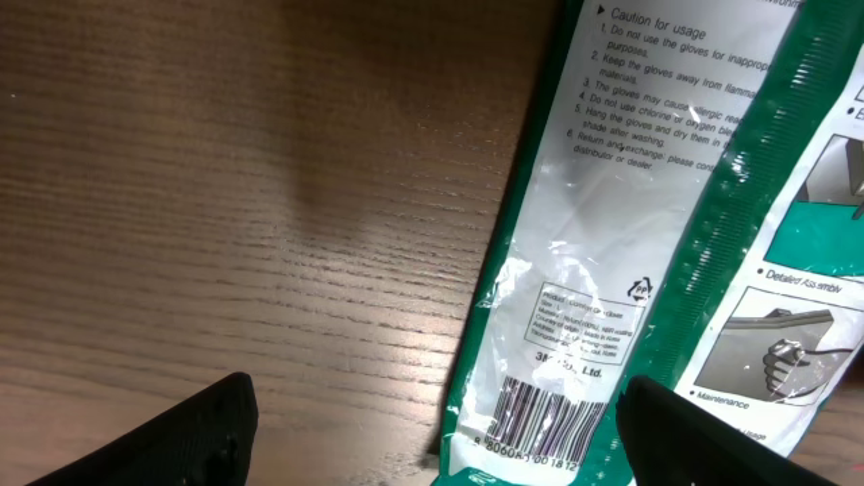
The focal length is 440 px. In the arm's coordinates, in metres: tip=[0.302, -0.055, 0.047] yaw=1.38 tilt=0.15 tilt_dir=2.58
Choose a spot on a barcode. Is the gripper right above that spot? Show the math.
Barcode: at (544, 425)
Where the gripper would land: (423, 294)
Gap right in the picture ≈ 0.042 m
Gap up in the picture ≈ -0.045 m
Picture right, in the arm's axes = (cos(yaw), sin(yaw)) = (cos(1.38), sin(1.38)) = (0.190, 0.982)
Picture up, in the arm's axes = (-sin(yaw), cos(yaw)) = (-0.982, 0.190)
Move = gap right * picture right + gap up * picture up = 0.042 * (0.190, 0.982) + (-0.045) * (-0.982, 0.190) = (0.052, 0.033) m
Goal = tip + move = (0.302, -0.055) + (0.052, 0.033) = (0.354, -0.022) m
Length of the move = sqrt(0.052^2 + 0.033^2) = 0.062 m
Lined up (within 0.02 m)? 0.062 >= 0.02, so no
